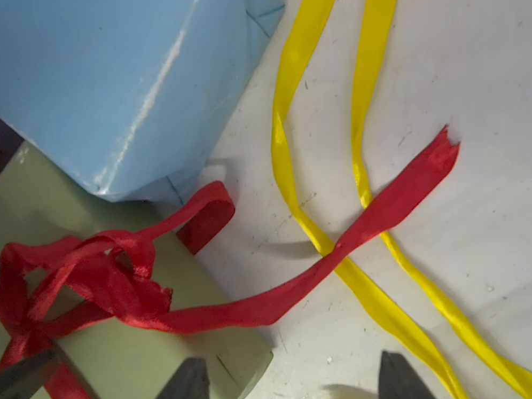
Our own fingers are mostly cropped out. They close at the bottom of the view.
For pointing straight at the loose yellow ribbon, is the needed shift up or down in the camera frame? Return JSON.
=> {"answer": "up"}
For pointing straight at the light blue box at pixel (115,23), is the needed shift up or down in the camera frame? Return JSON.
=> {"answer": "up"}
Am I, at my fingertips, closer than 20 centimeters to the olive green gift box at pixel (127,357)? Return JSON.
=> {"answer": true}
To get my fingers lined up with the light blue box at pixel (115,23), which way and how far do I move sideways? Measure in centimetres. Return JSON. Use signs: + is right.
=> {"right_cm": -8.2}
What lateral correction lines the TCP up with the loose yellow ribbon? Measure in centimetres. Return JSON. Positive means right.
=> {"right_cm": 4.5}
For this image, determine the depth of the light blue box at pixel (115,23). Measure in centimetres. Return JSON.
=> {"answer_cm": 16.7}
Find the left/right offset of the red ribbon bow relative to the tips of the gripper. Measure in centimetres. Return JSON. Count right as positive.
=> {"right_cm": -7.5}
